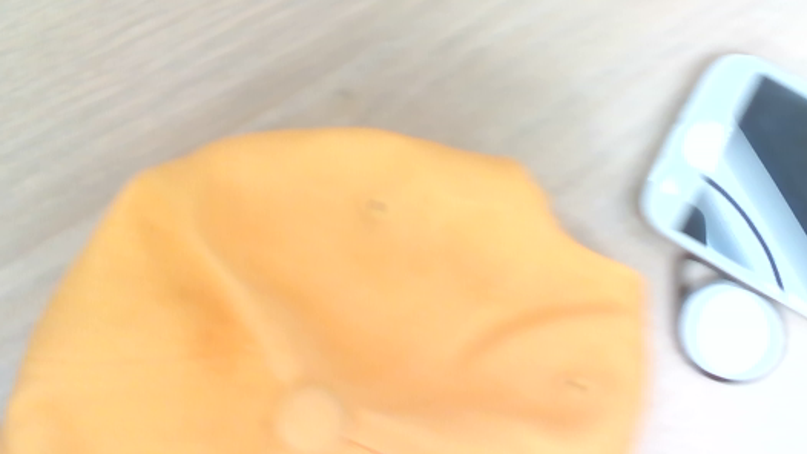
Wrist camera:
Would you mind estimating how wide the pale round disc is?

4 centimetres

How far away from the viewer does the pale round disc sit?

31 centimetres

